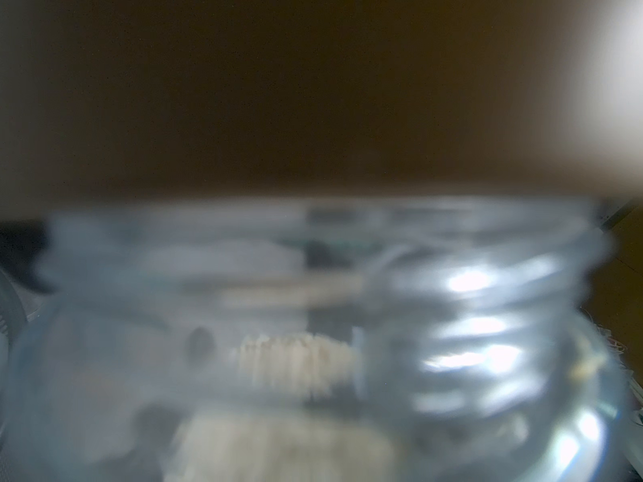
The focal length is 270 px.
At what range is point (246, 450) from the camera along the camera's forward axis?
2.91 inches

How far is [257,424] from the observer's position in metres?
0.077

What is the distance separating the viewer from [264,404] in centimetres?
8.1

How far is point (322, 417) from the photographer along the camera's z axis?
81 mm

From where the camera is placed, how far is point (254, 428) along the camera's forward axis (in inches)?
3.02

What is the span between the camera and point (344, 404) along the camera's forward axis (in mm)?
86
